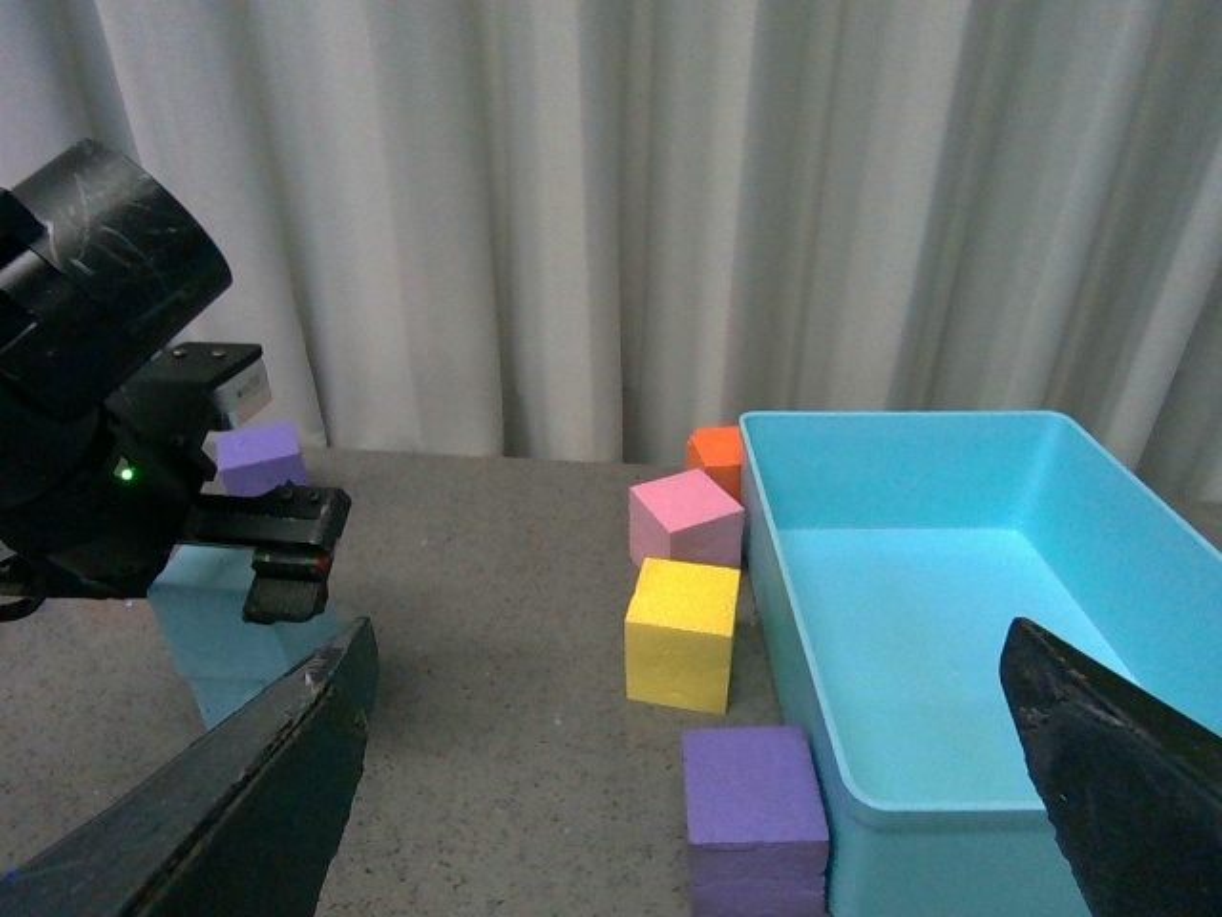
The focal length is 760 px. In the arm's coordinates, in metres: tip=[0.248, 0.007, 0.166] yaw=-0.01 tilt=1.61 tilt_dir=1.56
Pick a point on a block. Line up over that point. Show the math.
Block: at (680, 610)
Spot straight below the gripper: below the picture
Error right in the picture ≈ 0.023 m
Error up in the picture ≈ 0.263 m
Picture right, in the arm's axes = (cos(yaw), sin(yaw)) = (cos(-0.01), sin(-0.01)) = (1.000, -0.010)
Picture up, in the arm's axes = (-sin(yaw), cos(yaw)) = (0.010, 1.000)
Move = error right · picture right + error up · picture up = 0.023 · (1.000, -0.010) + 0.263 · (0.010, 1.000) = (0.026, 0.263) m
Target = tip + move = (0.248, 0.007) + (0.026, 0.263) = (0.274, 0.270) m
Distance to move = √(0.026² + 0.263²) = 0.264 m
Lined up before the move (within 0.02 m)? 0.264 ≥ 0.02, so no
